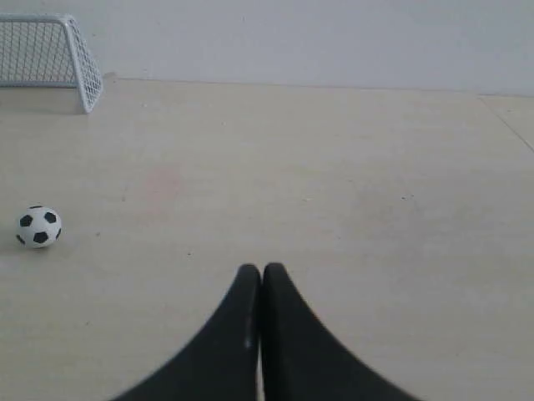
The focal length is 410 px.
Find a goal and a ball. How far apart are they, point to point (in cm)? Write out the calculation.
Goal: at (50, 53), depth: about 59.7 cm
Ball: at (39, 226), depth: about 34.1 cm
Offset across the image: about 25.4 cm
Depth offset = 59.7 - 34.1 = 25.6 cm
Total distance = sqrt(offset across the image^2 + depth offset^2) = sqrt(25.4^2 + 25.6^2) = 36.1 cm
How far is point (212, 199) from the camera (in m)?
0.421
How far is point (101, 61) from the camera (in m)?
0.644
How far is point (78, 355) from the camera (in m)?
0.280
